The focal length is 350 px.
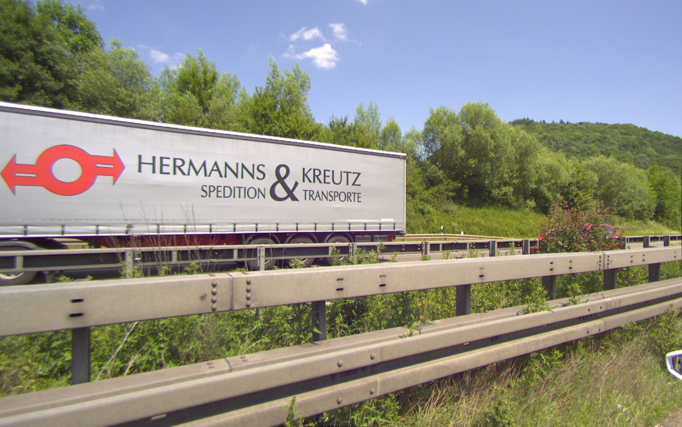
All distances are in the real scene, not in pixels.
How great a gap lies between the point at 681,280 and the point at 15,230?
1212cm

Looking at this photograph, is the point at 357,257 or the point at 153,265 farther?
the point at 357,257

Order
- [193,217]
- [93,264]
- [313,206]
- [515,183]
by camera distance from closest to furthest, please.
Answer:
[93,264] < [193,217] < [313,206] < [515,183]

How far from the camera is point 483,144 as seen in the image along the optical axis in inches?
1360

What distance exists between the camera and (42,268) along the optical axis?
3.26 meters

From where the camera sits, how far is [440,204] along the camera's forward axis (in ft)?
112

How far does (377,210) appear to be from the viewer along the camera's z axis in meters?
12.9

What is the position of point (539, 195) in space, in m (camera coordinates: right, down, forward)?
(25.89, -2.54, 46.18)

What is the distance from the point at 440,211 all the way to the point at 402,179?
69.1 feet

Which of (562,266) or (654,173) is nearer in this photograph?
(562,266)

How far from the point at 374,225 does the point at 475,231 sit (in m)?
22.1

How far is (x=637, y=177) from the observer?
201 ft

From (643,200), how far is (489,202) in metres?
36.5

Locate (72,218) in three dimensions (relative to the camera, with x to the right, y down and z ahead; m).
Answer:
(-6.47, 0.06, 8.35)

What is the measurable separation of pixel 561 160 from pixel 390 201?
4439 centimetres

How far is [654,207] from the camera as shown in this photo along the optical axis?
63.2 m

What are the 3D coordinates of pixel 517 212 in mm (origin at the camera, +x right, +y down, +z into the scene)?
(19675, -337, 39554)

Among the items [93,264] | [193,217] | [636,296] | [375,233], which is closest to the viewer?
[93,264]

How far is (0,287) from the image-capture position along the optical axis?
749 cm

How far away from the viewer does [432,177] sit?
117 ft

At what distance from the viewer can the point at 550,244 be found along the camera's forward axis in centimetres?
590

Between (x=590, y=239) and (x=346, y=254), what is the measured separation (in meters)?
4.17

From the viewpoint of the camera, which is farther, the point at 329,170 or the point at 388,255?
the point at 329,170
